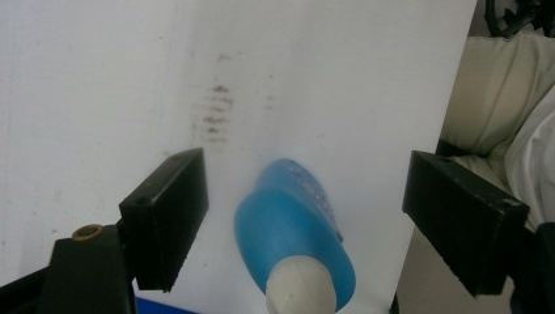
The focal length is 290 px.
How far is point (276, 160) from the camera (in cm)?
31.2
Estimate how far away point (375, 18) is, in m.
0.29
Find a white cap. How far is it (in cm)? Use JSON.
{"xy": [299, 285], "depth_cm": 12.7}
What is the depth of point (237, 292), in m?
0.33
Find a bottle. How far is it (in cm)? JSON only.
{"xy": [288, 236], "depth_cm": 15.0}
